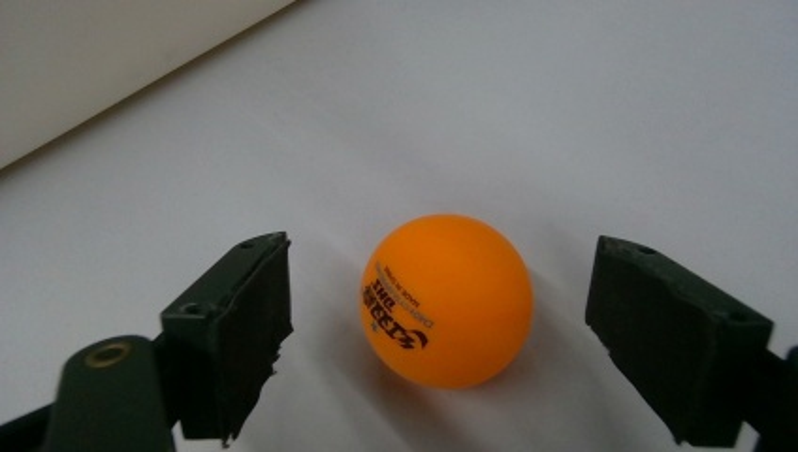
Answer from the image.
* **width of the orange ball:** 0.037 m.
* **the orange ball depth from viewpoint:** 0.081 m.
